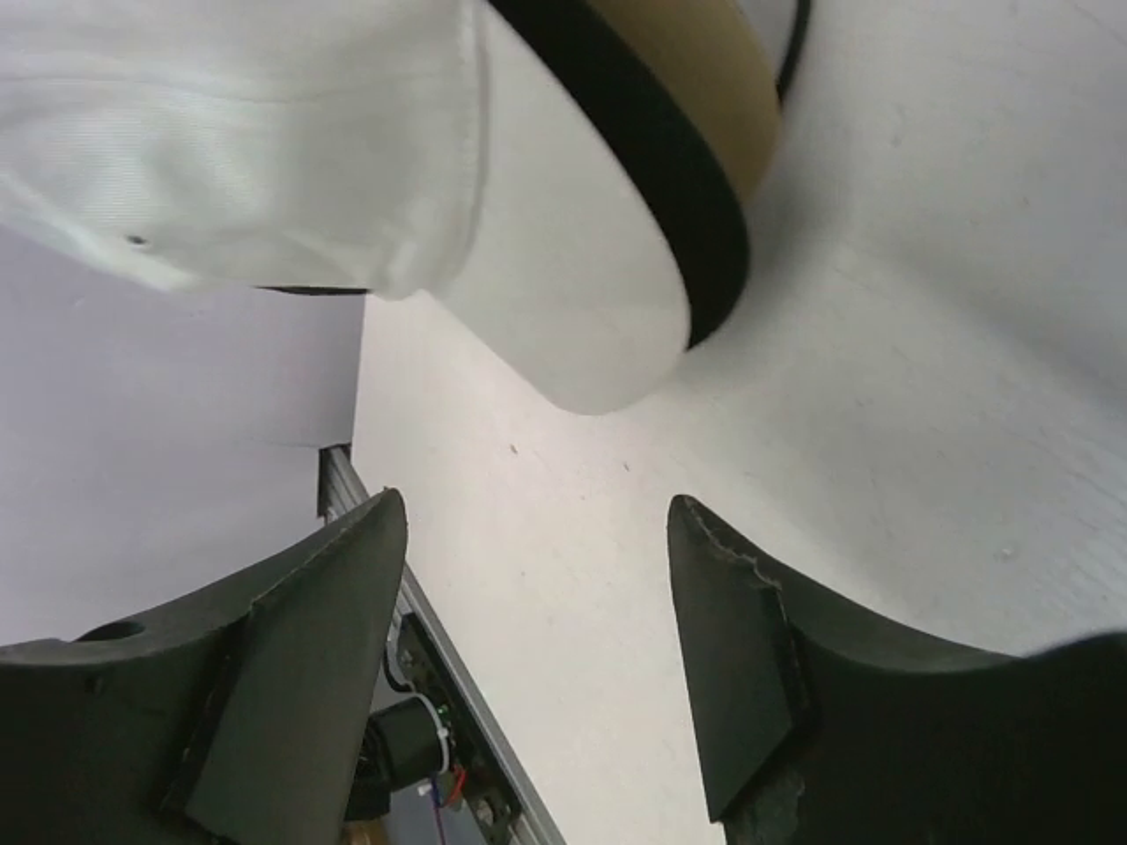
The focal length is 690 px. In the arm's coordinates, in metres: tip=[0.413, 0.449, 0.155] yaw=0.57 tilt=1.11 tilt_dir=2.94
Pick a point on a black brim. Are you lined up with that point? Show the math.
Black brim: pixel (641, 166)
Where the gripper would land if it went straight down: (882, 437)
Offset right in the image ≈ -0.020 m
Offset up in the image ≈ 0.078 m
Image right, in the arm's axes = (cos(yaw), sin(yaw)) = (cos(0.57), sin(0.57)) = (0.842, 0.540)
Image up, in the arm's axes = (-sin(yaw), cos(yaw)) = (-0.540, 0.842)
Move = offset right × image right + offset up × image up = -0.020 × (0.842, 0.540) + 0.078 × (-0.540, 0.842) = (-0.059, 0.055) m
Goal = tip + move = (0.413, 0.449) + (-0.059, 0.055) = (0.354, 0.504) m
Length of the move = √((-0.059)² + 0.055²) = 0.081 m
Lined up (within 0.02 m)? 0.081 ≥ 0.02, so no
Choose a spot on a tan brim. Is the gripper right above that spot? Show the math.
Tan brim: pixel (714, 69)
Where the gripper would land if it went straight down: (882, 437)
Offset right in the image ≈ -0.017 m
Offset up in the image ≈ 0.103 m
Image right, in the arm's axes = (cos(yaw), sin(yaw)) = (cos(0.57), sin(0.57)) = (0.842, 0.540)
Image up, in the arm's axes = (-sin(yaw), cos(yaw)) = (-0.540, 0.842)
Move = offset right × image right + offset up × image up = -0.017 × (0.842, 0.540) + 0.103 × (-0.540, 0.842) = (-0.070, 0.078) m
Goal = tip + move = (0.413, 0.449) + (-0.070, 0.078) = (0.343, 0.527) m
Length of the move = √((-0.070)² + 0.078²) = 0.105 m
Lined up (within 0.02 m)? 0.105 ≥ 0.02, so no
